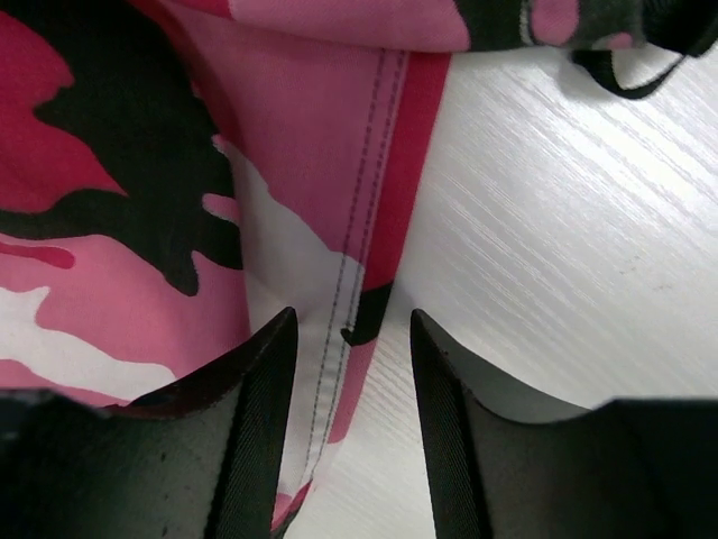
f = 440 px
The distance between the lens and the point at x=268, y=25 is 10.3 centimeters.
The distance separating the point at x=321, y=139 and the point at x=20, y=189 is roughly 9.3 centimeters.
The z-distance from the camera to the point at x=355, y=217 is 13.6 centimeters.
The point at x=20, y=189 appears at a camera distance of 13.2 centimeters.
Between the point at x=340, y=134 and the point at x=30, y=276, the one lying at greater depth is the point at x=30, y=276.
